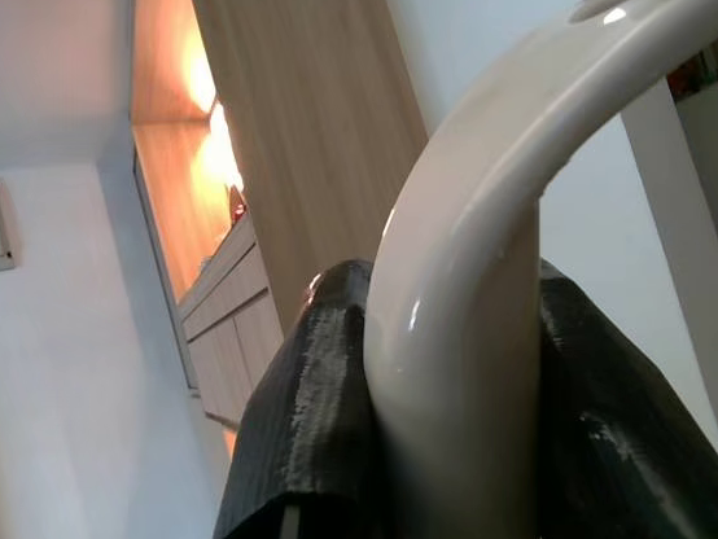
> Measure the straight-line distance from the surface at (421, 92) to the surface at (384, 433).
110.7 centimeters
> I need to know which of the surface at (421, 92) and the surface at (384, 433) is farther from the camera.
the surface at (421, 92)
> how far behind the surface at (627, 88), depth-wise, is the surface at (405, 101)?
100.0 centimeters
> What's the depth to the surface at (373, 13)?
109.9 centimeters
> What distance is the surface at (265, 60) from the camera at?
97.6 centimeters
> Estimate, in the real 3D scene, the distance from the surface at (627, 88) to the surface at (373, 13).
113.8 centimeters
